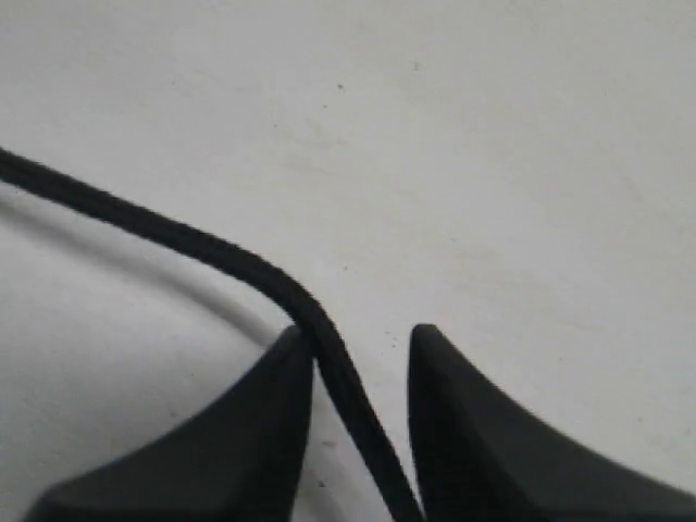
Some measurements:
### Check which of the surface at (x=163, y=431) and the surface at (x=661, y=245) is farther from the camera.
The surface at (x=661, y=245)

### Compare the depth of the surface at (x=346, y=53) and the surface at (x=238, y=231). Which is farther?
The surface at (x=346, y=53)

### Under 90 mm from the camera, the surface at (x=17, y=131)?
No

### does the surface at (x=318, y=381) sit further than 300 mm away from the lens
No

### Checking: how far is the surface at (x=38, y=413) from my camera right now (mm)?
137 mm

